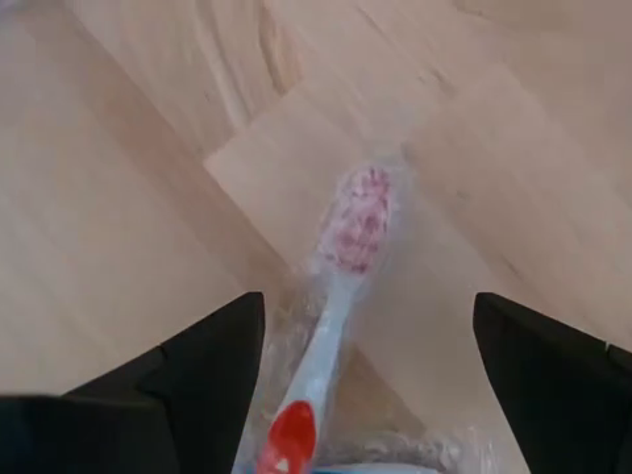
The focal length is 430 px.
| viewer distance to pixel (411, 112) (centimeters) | 11.7 |
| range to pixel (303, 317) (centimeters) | 11.2 |
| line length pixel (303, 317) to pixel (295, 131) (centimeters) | 5.1 |
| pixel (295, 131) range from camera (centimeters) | 11.8 |
